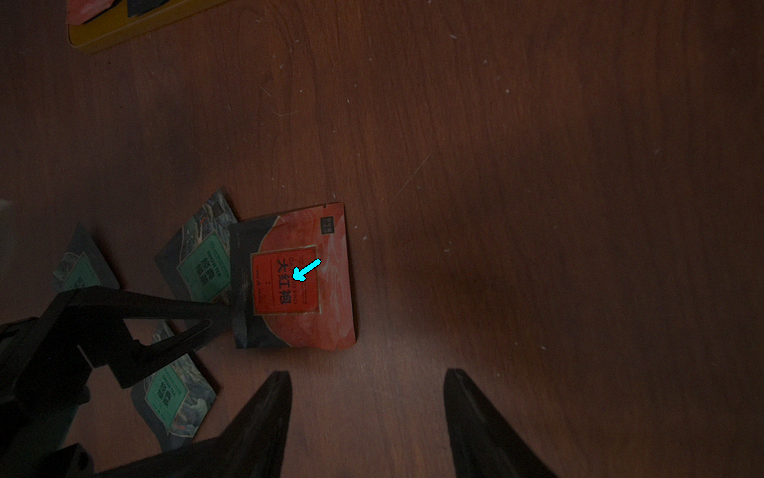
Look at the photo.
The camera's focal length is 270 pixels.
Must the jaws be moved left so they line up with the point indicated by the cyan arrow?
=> yes
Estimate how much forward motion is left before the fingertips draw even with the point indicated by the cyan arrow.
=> 7.4 centimetres
